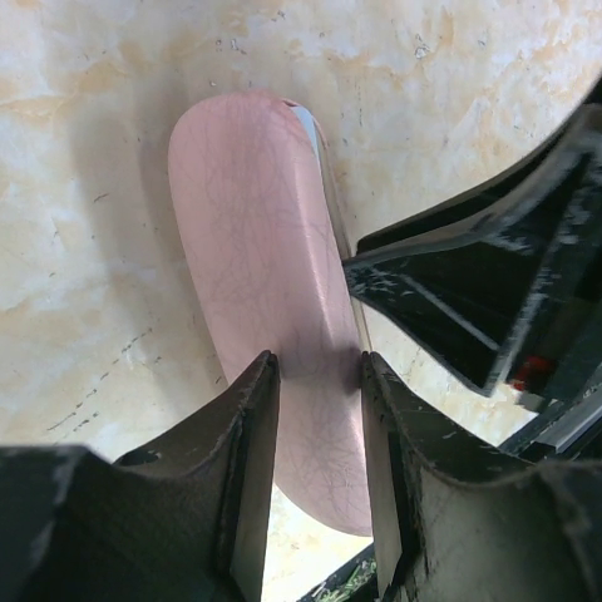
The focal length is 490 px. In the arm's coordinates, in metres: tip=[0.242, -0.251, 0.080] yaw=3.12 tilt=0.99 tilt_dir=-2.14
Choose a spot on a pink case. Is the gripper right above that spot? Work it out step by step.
Pink case: at (248, 195)
Going straight down, the gripper lands at: (320, 364)
Offset right in the image ≈ -0.022 m
Offset up in the image ≈ 0.050 m
Image right, in the arm's axes = (cos(yaw), sin(yaw)) = (cos(3.12), sin(3.12)) = (-1.000, 0.022)
Image up, in the arm's axes = (-sin(yaw), cos(yaw)) = (-0.022, -1.000)
Move = offset right × image right + offset up × image up = -0.022 × (-1.000, 0.022) + 0.050 × (-0.022, -1.000) = (0.021, -0.050) m
Target = tip + move = (0.242, -0.251) + (0.021, -0.050) = (0.263, -0.301) m
Distance to move = √(0.021² + (-0.050)²) = 0.054 m
Lined up (within 0.02 m)? 0.054 ≥ 0.02, so no
